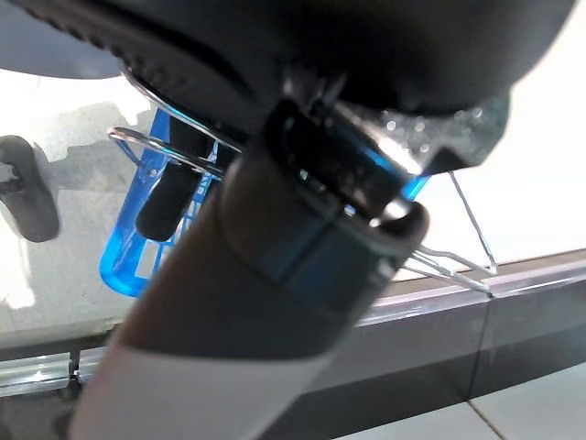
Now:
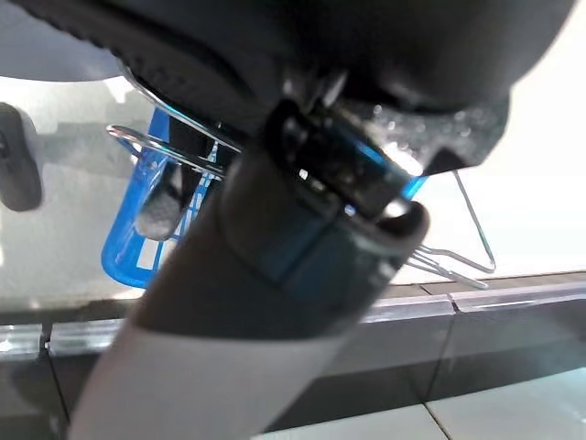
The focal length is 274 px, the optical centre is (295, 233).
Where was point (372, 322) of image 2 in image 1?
[402, 318]
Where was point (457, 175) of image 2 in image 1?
hidden
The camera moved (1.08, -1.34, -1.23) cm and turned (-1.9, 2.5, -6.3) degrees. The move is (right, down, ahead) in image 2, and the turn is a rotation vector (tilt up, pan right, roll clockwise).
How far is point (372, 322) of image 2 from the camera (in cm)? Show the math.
Match in image 1: (402, 318)
Lens distortion: small
Without the rotation = (402, 318) rotated by (1.9, -2.5, 6.3) degrees = (378, 317)
Shift in x = 378 - 372 = 6 px, too small to triangulate
Estimated depth ≈ 57.2 cm
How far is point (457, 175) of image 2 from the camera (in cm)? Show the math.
Match in image 1: hidden, so can't triangulate
Estimated depth ≈ 65.6 cm
